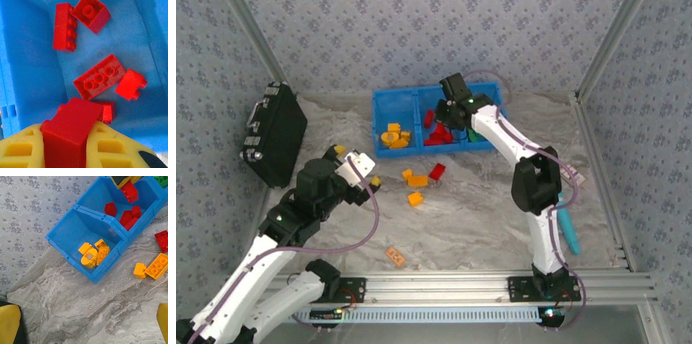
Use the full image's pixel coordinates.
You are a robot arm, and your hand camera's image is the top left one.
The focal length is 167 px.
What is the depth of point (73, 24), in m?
0.230
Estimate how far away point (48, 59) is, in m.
0.234
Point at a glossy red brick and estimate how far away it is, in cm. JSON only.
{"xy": [68, 148], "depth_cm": 7.1}
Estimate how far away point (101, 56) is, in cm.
23.2
